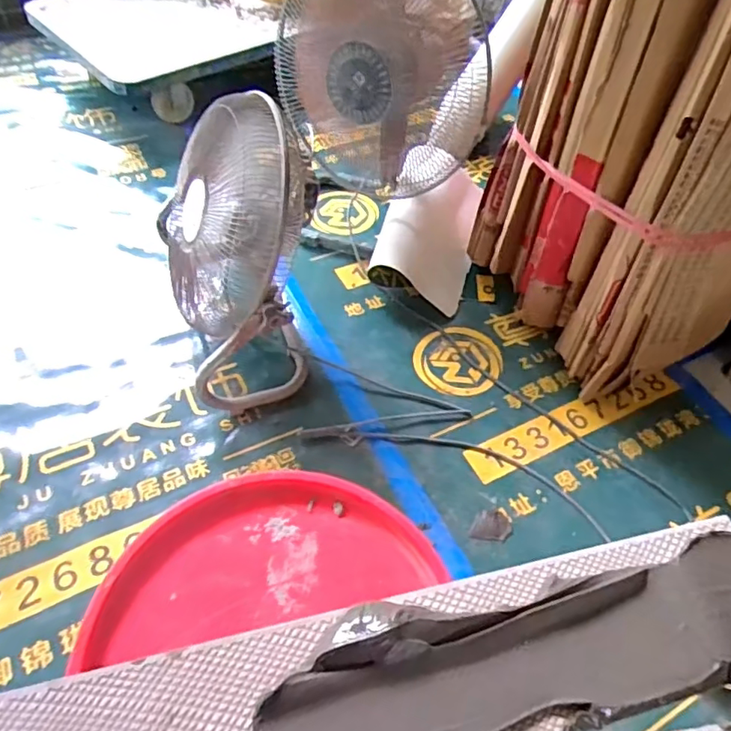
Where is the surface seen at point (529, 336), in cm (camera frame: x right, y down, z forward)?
(33.1, -5.8, 115.8)

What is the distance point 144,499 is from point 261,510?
0.43 m

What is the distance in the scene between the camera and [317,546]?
1.714ft

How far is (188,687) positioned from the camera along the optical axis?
0.42m

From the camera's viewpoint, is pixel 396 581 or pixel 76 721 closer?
pixel 76 721

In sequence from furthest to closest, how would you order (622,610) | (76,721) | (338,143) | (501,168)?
(338,143) > (501,168) > (622,610) > (76,721)

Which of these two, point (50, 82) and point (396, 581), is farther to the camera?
point (50, 82)

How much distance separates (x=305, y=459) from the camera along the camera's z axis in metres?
0.93

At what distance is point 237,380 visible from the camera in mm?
1033

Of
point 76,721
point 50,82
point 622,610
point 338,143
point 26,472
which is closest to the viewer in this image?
point 76,721

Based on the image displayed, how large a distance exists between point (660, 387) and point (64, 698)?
105.0cm

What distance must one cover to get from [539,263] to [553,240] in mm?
58

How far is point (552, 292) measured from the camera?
40.46 inches

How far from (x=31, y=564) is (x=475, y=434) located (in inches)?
27.56

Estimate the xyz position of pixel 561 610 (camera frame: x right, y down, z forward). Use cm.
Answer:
(15.8, 19.8, 46.5)

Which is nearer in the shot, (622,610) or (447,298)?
(622,610)

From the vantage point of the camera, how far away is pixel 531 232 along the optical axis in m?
1.04

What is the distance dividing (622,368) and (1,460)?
1.02 meters

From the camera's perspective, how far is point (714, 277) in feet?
2.91

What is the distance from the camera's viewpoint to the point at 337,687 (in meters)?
0.43

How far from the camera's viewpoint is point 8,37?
6.086 feet

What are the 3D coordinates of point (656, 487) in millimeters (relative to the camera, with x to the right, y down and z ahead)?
(476, 200, 941)

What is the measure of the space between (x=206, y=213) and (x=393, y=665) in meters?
0.70
